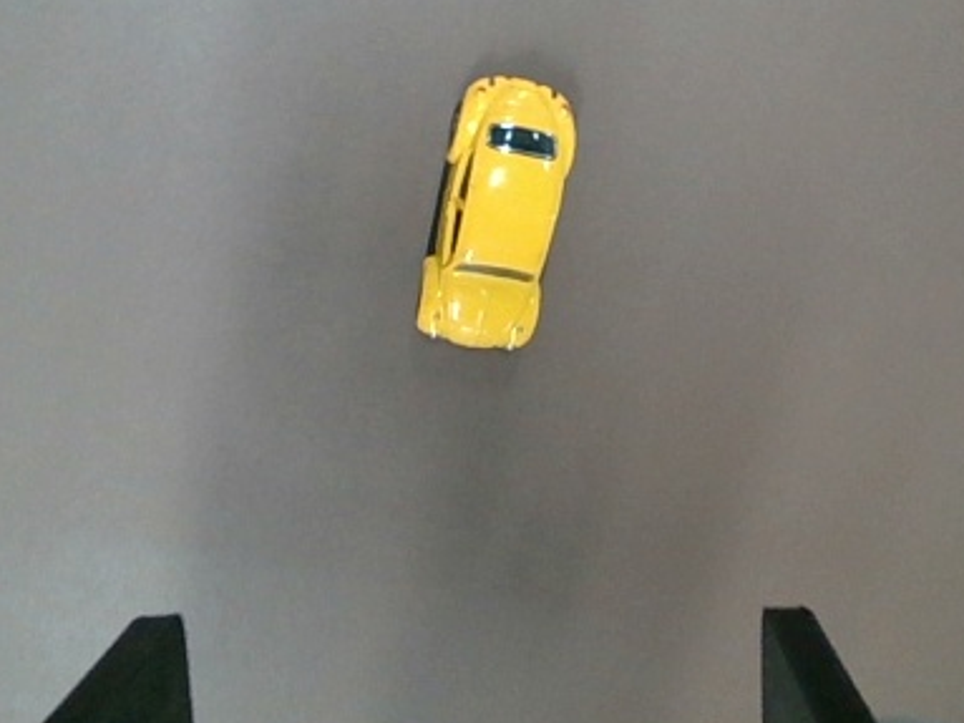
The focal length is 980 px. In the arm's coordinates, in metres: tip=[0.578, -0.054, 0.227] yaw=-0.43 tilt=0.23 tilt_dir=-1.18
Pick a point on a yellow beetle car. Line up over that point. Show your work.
Yellow beetle car: pixel (514, 139)
Spot straight below the gripper: (411, 261)
Offset right in the picture ~ 0.039 m
Offset up in the picture ~ 0.051 m
Picture right, in the arm's axes = (cos(yaw), sin(yaw)) = (cos(-0.43), sin(-0.43)) = (0.909, -0.417)
Picture up, in the arm's axes = (-sin(yaw), cos(yaw)) = (0.417, 0.909)
Move = offset right * picture right + offset up * picture up = 0.039 * (0.909, -0.417) + 0.051 * (0.417, 0.909) = (0.057, 0.030) m
New position = tip + move = (0.578, -0.054) + (0.057, 0.030) = (0.635, -0.024) m
Distance to move = sqrt(0.057**2 + 0.030**2) = 0.064 m
Lined up before moving (within 0.02 m)? 0.064 >= 0.02, so no
